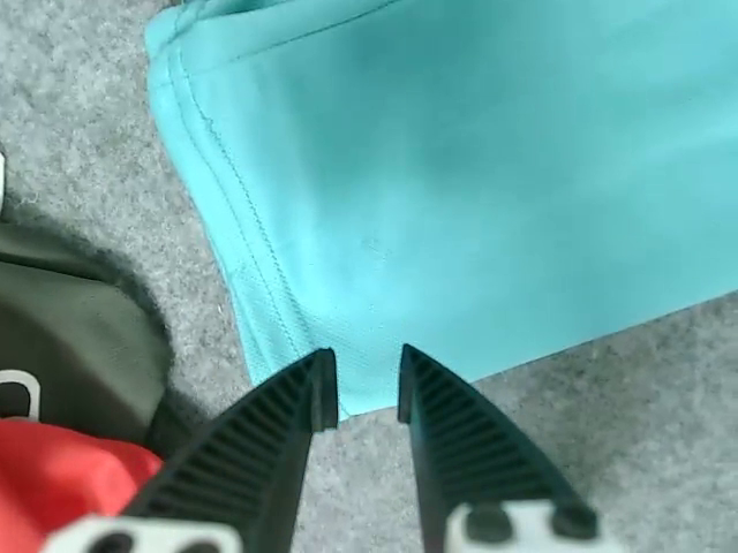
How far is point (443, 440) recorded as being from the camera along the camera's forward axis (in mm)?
97

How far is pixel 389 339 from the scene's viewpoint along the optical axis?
0.204 metres

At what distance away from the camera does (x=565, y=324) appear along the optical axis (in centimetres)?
20.0

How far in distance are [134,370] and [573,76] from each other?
0.186m

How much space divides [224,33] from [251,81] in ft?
0.056

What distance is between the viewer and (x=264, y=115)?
0.182 metres

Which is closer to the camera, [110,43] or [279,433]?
[279,433]

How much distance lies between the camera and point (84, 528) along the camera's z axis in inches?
2.81

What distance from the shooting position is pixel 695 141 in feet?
0.590

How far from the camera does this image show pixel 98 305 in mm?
187

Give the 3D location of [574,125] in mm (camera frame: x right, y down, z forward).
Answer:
(71, -53, 179)

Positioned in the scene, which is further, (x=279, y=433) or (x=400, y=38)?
(x=400, y=38)

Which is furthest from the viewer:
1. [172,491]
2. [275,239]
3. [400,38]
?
[275,239]

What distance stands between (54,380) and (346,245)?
11.3 centimetres

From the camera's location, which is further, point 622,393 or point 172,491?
point 622,393

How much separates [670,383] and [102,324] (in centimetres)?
21.7

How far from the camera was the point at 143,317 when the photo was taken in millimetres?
196

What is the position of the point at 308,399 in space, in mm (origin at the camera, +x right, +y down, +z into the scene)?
(-13, 27, 116)

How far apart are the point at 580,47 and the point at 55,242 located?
0.197 metres

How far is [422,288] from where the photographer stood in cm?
19.8

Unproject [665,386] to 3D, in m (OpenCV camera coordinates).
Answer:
(0.118, 0.043, 0.208)

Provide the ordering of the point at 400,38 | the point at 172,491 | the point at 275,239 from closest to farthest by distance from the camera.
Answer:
the point at 172,491 → the point at 400,38 → the point at 275,239

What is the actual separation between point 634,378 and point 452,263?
87 millimetres
